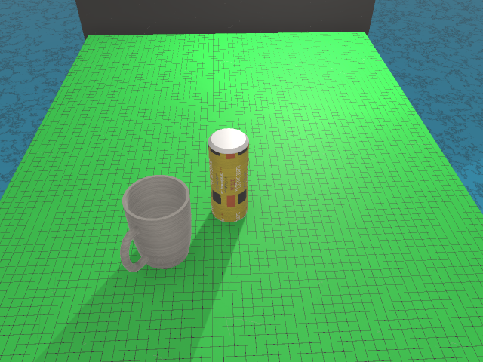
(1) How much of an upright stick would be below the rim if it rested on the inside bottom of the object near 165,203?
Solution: Approx. 10 centimeters.
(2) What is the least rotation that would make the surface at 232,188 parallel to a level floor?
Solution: Approx. 90 deg.
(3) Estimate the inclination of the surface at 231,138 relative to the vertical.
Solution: Approx. 90 deg.
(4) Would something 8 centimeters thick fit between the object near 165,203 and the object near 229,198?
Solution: No.
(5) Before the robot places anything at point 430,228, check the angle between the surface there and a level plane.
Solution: Approx. 0 deg.
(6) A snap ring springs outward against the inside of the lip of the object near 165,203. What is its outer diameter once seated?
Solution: Approx. 7 centimeters.
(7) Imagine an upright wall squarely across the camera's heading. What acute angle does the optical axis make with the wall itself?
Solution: Approx. 49 deg.
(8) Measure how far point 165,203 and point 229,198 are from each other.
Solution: Approx. 9 centimeters.
